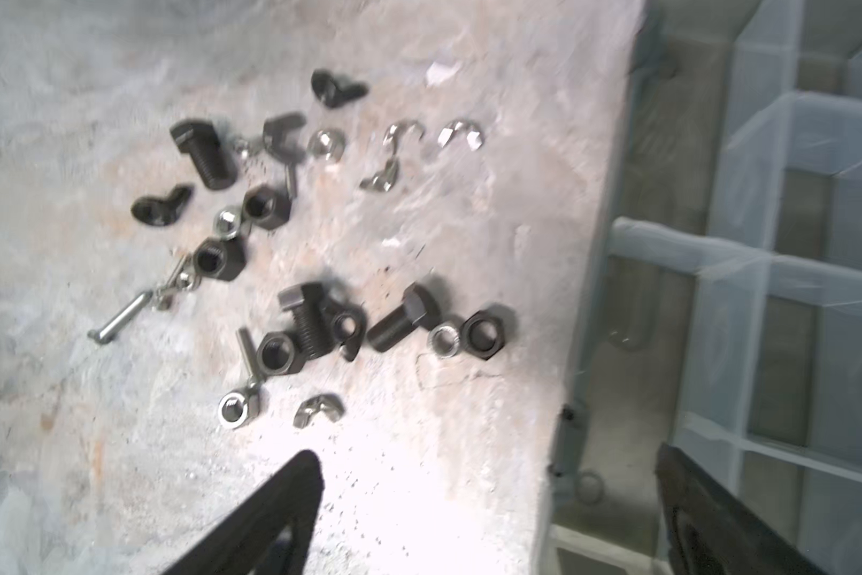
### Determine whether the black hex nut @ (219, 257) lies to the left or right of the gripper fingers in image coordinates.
left

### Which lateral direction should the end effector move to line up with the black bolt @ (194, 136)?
left

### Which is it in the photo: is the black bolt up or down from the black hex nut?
up

